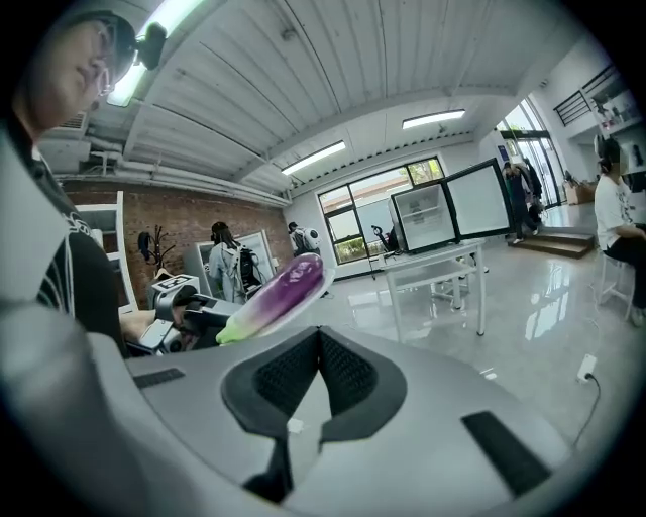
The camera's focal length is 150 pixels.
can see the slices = No
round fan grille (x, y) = Can't see any round fan grille
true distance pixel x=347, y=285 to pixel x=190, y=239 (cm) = 317
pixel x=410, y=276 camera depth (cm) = 119
